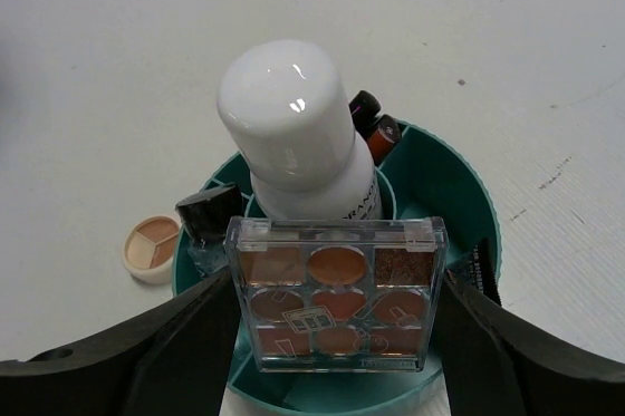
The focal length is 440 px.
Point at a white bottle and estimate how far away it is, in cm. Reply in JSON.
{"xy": [292, 124], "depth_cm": 11.4}
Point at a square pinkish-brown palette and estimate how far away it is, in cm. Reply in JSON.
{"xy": [335, 319], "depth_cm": 14.8}
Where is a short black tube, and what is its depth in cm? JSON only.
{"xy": [208, 220], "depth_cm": 19.6}
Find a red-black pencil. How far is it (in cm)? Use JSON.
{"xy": [378, 133], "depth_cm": 20.3}
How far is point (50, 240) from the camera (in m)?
0.334
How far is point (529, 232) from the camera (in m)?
0.287
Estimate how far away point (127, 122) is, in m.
0.383
